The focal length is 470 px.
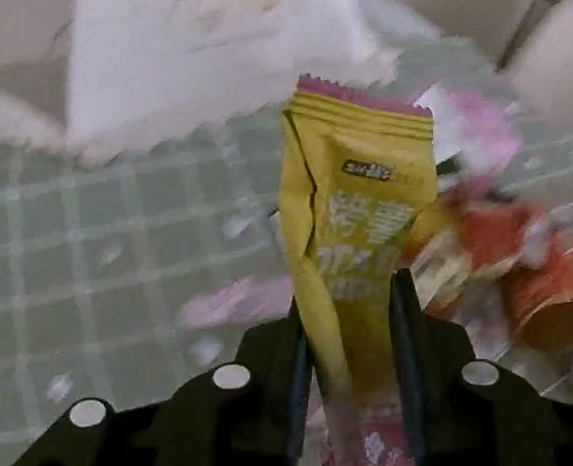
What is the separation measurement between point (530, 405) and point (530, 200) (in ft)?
1.39

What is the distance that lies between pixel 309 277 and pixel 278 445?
0.04 m

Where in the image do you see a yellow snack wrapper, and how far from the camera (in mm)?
[354,178], 98 mm

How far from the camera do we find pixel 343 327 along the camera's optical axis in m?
0.11

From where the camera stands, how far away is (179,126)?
16.20 inches

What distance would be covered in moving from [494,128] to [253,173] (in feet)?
0.67

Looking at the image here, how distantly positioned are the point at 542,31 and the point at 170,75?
848 millimetres

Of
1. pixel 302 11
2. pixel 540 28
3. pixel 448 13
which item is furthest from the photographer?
pixel 448 13

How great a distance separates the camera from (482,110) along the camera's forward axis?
34.9cm

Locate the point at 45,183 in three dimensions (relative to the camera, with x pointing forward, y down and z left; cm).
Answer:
(34.9, -3.5, 20.1)

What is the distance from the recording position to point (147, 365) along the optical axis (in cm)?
27.6

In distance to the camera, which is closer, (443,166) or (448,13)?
(443,166)

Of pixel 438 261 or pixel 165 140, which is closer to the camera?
pixel 438 261

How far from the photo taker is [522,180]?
1.474 ft

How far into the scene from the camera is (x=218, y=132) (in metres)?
0.42

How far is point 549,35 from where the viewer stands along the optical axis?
83.0cm

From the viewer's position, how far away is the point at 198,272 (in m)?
0.33

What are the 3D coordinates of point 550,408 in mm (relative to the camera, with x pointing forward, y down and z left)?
(67, 32, -44)
